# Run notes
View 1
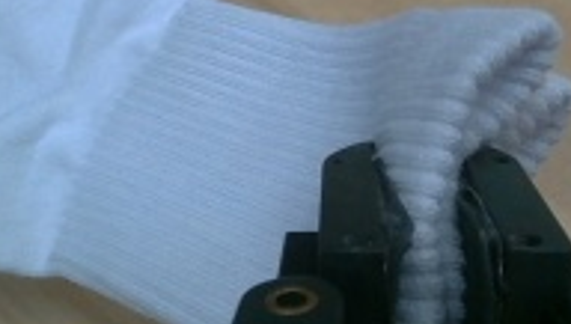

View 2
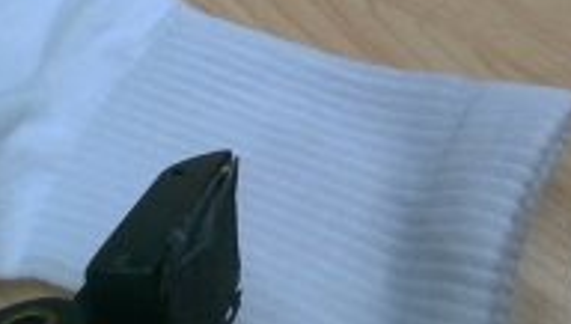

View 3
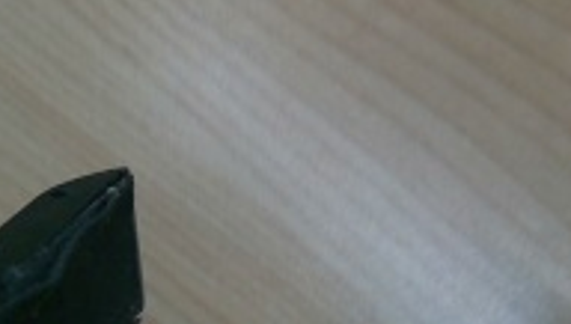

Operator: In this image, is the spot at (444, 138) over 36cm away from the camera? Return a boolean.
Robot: false
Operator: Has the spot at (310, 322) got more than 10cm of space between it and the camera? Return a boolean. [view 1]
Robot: false
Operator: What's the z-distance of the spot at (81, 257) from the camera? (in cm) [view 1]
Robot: 15.0cm
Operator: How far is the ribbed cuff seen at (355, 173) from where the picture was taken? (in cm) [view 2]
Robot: 13.8cm
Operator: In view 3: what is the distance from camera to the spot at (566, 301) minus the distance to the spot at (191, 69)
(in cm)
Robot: -3.6cm
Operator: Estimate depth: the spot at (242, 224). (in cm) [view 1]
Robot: 13.5cm
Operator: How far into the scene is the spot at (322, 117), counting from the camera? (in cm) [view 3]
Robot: 15.3cm
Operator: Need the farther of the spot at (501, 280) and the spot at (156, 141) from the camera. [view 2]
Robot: the spot at (156, 141)
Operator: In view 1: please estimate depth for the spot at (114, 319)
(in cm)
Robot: 17.5cm
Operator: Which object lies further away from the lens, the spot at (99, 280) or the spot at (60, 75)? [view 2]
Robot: the spot at (60, 75)
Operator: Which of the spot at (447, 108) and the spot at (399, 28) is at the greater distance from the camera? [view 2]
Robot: the spot at (399, 28)
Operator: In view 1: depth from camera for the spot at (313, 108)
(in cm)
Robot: 14.8cm
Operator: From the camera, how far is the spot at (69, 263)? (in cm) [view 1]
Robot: 15.1cm
